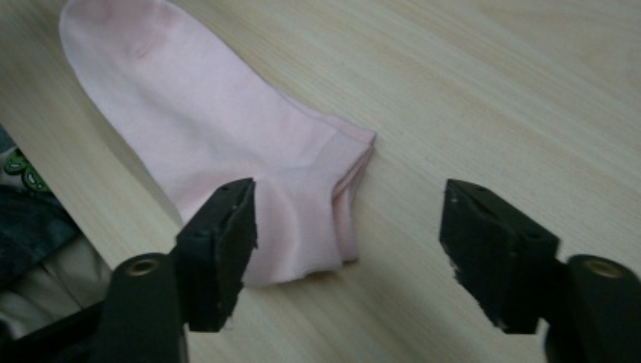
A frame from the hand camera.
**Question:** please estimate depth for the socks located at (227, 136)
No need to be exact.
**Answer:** around 0.18 metres

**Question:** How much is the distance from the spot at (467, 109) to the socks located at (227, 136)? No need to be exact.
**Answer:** around 0.13 metres

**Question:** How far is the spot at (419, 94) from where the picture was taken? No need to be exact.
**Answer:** around 0.18 metres

